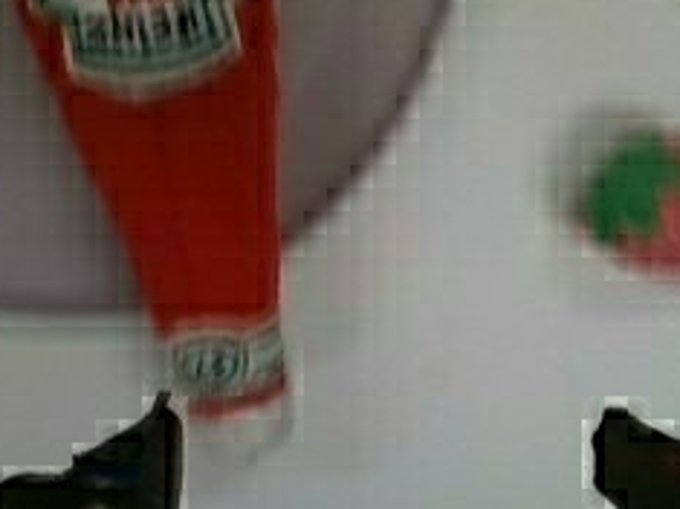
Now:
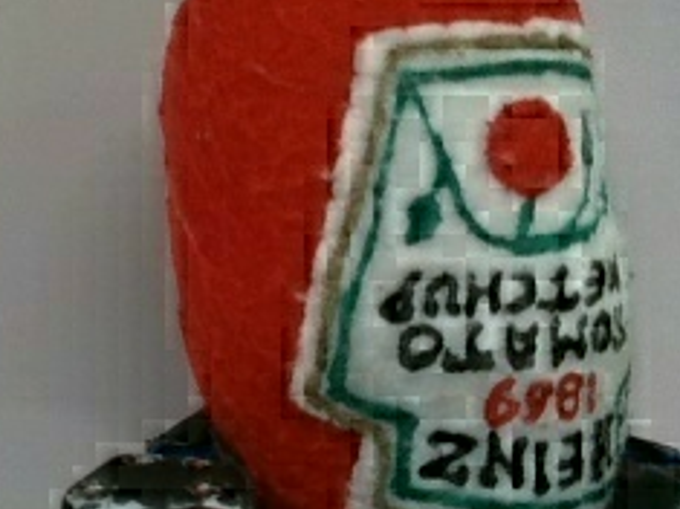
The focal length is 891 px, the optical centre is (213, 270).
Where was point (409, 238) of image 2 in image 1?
out of view
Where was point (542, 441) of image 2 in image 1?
moved
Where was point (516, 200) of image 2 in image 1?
out of view
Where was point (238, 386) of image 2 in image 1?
moved
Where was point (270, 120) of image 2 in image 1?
out of view
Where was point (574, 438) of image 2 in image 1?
moved
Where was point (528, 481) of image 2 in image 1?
moved
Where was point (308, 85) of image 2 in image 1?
out of view
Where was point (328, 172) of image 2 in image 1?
out of view
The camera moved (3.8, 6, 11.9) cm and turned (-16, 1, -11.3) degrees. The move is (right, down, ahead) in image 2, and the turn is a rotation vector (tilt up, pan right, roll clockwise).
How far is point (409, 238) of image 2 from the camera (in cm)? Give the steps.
Same point in image 1: out of view, so can't triangulate
Depth ≈ 11.0 cm
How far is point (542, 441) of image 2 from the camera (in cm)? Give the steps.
Same point in image 1: it moved, so can't triangulate
Depth ≈ 11.7 cm
